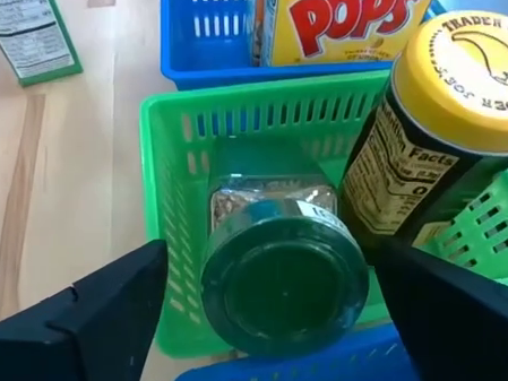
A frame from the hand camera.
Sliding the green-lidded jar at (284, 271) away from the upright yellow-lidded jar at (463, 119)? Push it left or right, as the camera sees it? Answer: Left.
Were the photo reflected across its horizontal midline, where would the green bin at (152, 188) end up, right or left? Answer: Left.
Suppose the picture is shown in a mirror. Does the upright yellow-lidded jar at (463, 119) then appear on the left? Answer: Yes.
